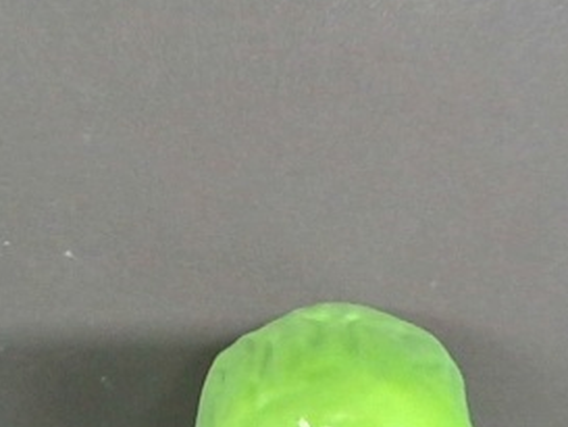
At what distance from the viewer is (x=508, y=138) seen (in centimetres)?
20.9

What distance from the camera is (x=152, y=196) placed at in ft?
0.702

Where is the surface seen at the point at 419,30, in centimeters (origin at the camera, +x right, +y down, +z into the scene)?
(3.5, -4.7, 20.6)

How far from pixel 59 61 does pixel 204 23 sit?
3.9cm

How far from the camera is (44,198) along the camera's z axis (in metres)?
0.215

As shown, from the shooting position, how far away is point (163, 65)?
0.209 meters

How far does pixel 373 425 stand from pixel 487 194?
0.088 meters

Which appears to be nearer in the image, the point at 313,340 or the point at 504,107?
the point at 313,340

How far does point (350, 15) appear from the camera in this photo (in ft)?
0.676

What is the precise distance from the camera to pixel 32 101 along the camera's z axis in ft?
0.694

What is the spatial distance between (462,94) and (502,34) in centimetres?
1.8

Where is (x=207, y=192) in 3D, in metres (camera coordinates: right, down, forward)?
(-0.020, -0.005, 0.213)

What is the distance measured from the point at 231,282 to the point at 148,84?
2.20 inches

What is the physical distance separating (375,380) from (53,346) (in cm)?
10.6

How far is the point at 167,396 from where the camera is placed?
22.1 centimetres

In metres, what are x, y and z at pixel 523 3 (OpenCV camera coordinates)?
(0.061, -0.054, 0.204)

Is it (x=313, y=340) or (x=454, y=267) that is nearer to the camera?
(x=313, y=340)

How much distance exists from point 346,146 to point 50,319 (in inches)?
3.61

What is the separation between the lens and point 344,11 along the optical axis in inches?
8.11

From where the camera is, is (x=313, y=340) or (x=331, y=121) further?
(x=331, y=121)

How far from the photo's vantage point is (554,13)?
0.204m
